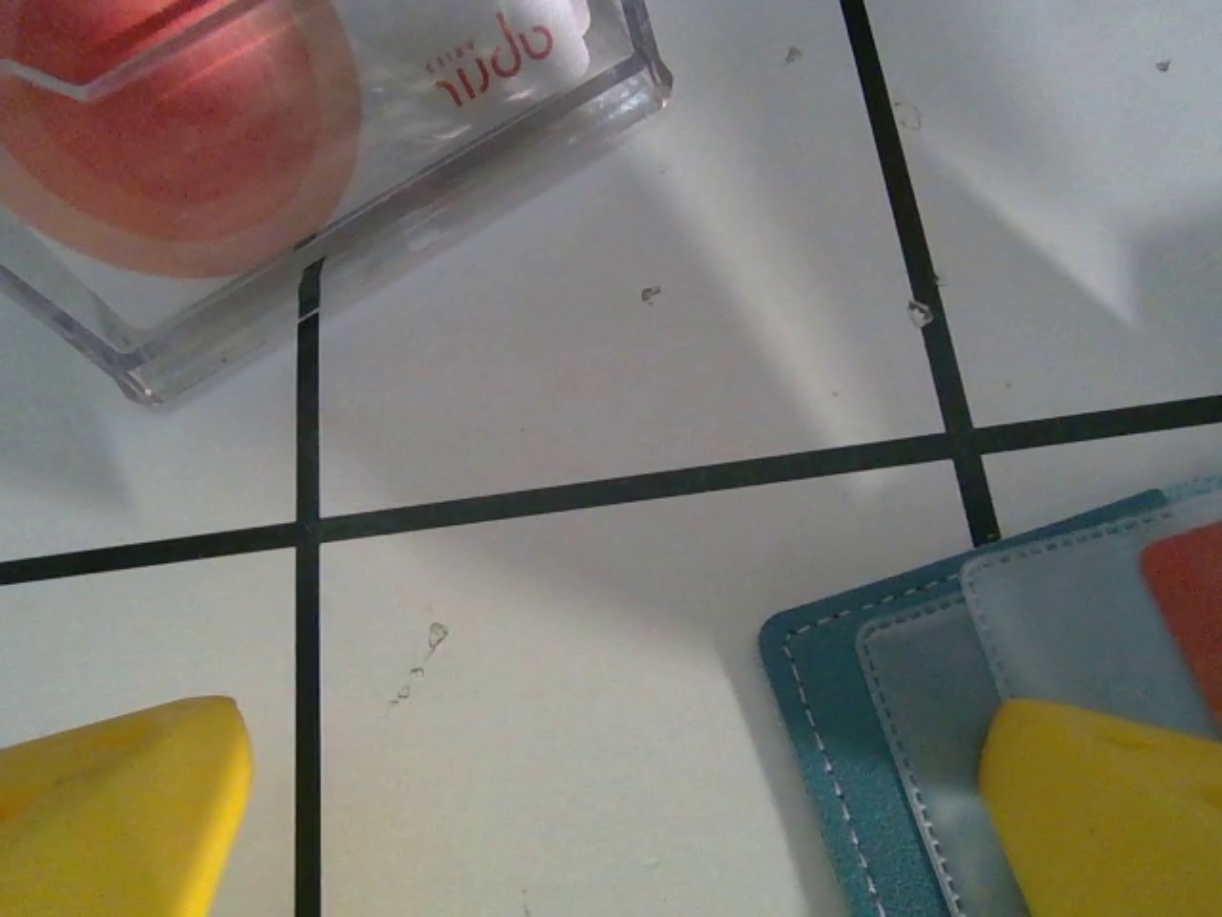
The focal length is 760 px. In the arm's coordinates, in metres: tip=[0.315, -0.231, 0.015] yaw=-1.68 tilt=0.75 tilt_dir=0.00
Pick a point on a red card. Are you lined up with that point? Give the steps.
Red card: pixel (1188, 595)
Spot straight below the gripper: (625, 732)
Offset right in the image ~ 0.073 m
Offset up in the image ~ 0.017 m
Image right, in the arm's axes = (cos(yaw), sin(yaw)) = (cos(-1.68), sin(-1.68)) = (-0.109, -0.994)
Image up, in the arm's axes = (-sin(yaw), cos(yaw)) = (0.994, -0.109)
Move = offset right * image right + offset up * image up = 0.073 * (-0.109, -0.994) + 0.017 * (0.994, -0.109) = (0.009, -0.074) m
New position = tip + move = (0.315, -0.231) + (0.009, -0.074) = (0.324, -0.305) m
Length of the move = sqrt(0.009**2 + (-0.074)**2) = 0.075 m
Lined up (within 0.02 m)? 0.075 >= 0.02, so no
